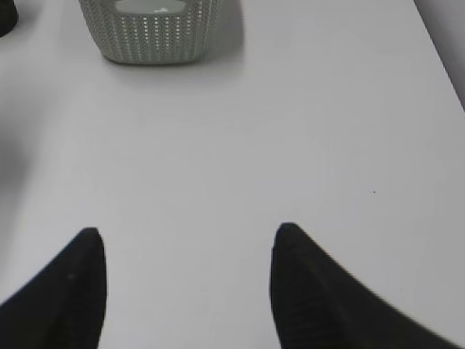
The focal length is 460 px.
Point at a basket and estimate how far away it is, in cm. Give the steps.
Pixel: (125, 11)
Opposite edges: (82, 9), (220, 9)
Apparent span = 220 − 82 = 138 px
Physical span ≈ 13.0 cm
Depth = focal length × physical span ÷ apparent span = 460 × 13.0 ÷ 138 = 43.3 cm
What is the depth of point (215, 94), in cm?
46.3
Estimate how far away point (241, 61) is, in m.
0.493
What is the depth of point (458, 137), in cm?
42.9
